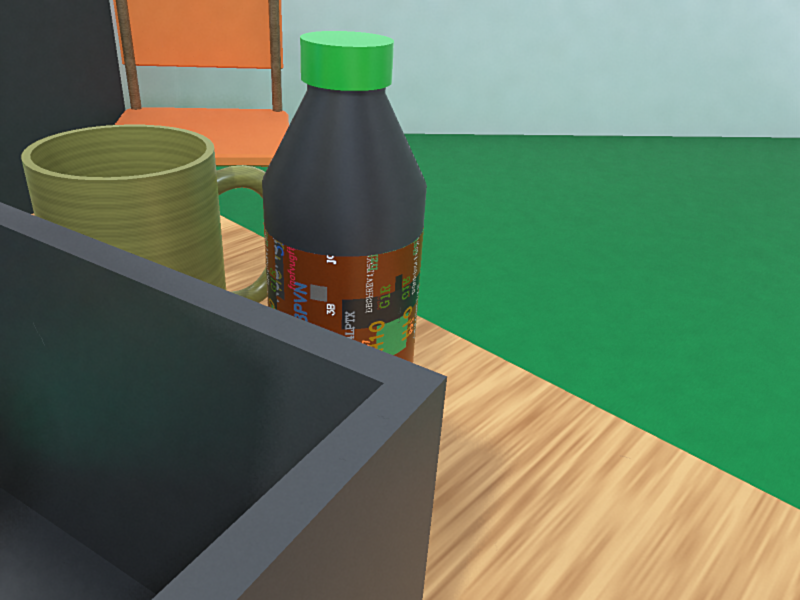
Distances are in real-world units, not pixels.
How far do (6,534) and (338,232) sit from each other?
153 millimetres

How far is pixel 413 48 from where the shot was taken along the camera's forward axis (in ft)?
10.502

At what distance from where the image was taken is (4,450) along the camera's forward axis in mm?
229

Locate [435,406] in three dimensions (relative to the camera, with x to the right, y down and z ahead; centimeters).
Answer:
(0.6, 1.9, 12.2)

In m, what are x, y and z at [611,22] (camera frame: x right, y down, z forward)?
(1.035, -1.358, 3.284)

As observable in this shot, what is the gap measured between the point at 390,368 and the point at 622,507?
17.4 centimetres

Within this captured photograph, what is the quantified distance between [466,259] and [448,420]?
74.96 inches

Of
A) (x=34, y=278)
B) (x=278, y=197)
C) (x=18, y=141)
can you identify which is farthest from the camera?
(x=18, y=141)

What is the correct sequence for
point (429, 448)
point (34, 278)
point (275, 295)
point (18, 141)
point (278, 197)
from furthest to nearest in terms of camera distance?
point (18, 141), point (275, 295), point (278, 197), point (34, 278), point (429, 448)

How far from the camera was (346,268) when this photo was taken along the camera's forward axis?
0.224 m

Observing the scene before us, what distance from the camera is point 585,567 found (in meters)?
0.233

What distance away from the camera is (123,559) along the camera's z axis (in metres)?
0.214

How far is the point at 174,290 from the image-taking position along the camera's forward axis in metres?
0.144

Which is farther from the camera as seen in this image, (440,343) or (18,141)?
(18,141)

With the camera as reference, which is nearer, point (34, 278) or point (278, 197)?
point (34, 278)

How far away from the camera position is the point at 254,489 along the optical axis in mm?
157

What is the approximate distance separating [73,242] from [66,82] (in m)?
1.790

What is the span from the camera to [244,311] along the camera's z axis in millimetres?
138

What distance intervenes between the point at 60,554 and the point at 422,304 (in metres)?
1.702

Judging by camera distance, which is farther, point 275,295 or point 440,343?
point 440,343

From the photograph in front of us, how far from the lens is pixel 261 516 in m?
0.092

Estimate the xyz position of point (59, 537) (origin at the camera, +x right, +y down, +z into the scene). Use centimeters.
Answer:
(-11.6, 8.1, 22.8)

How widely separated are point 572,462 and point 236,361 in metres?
0.182
